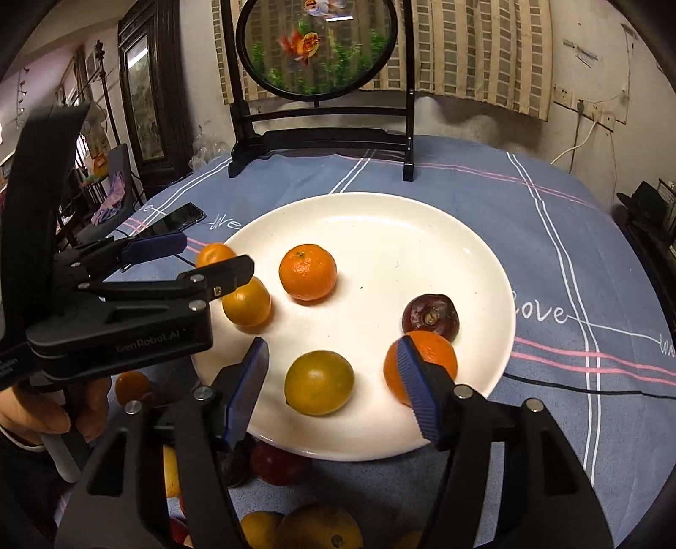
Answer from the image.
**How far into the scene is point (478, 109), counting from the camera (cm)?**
73.9 centimetres

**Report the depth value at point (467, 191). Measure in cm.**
33.0 centimetres

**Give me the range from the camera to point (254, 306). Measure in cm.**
18.2 centimetres

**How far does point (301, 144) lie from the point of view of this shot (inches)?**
18.2 inches

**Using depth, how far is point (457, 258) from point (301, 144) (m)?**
0.386 metres

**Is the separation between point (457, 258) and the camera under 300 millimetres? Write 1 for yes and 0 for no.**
1

